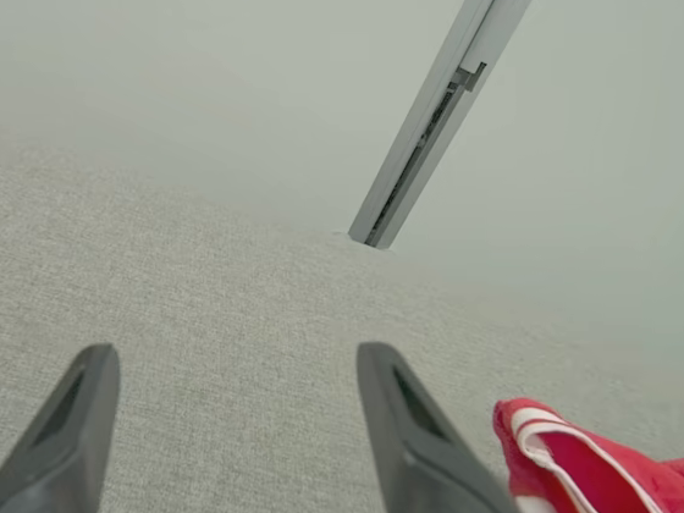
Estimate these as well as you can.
Input: Can you tell how far the surface at [568, 269] is from the camera?
Output: 94.5 centimeters
Input: What's the straight distance from the surface at [304, 497] over to the surface at [616, 3]?
Output: 75.4 centimeters
Input: Depth estimate for the surface at [616, 3], please.
Output: 77.8 centimeters
Input: which one closer to camera, the surface at [304, 497] or the surface at [392, 21]?
Output: the surface at [304, 497]
Input: Estimate depth: the surface at [542, 382].
Output: 39.2 centimeters
Input: From where this photo was taken, how far away is the surface at [597, 66]?
Output: 80.9 centimeters
Input: Judge whether the surface at [227, 430] lies more than 30 centimeters away from the camera. (yes/no)
Output: no
Input: Estimate how far the surface at [542, 382] lies from the surface at [568, 269] in the physical scene.
Output: 59.4 centimeters
